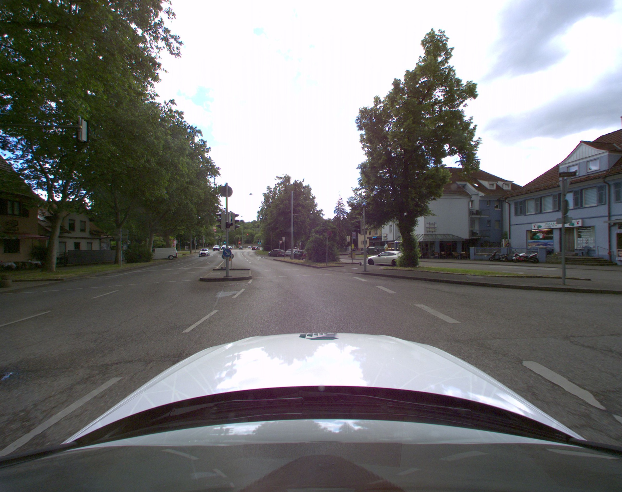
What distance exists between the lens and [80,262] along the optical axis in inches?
1031

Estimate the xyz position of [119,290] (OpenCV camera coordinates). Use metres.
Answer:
(-7.74, 1.77, 9.21)

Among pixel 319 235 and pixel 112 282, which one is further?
pixel 319 235

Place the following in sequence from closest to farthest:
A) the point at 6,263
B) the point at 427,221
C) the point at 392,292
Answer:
the point at 392,292 < the point at 6,263 < the point at 427,221

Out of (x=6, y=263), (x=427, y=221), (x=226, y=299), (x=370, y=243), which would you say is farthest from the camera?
(x=370, y=243)

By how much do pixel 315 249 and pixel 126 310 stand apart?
17427 mm

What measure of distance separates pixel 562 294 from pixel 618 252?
19478 mm

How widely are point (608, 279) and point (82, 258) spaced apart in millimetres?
43461

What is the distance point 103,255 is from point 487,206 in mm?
52436

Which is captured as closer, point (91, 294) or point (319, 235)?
point (91, 294)

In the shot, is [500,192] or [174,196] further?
[500,192]

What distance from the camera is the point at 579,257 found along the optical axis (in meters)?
20.0

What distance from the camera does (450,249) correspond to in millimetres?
38983

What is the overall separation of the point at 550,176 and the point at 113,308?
3647cm

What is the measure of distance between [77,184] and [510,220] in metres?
43.7

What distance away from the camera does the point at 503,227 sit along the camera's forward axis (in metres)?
33.5

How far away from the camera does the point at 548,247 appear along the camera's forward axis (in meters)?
21.0

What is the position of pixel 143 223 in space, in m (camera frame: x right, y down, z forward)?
(-25.36, -3.10, 34.29)

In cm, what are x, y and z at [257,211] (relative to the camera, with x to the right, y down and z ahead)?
(-1765, -999, 7153)

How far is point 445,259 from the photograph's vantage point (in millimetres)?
28315

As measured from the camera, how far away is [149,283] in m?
10.6

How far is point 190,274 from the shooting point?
14136mm

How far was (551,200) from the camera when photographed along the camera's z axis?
2338cm
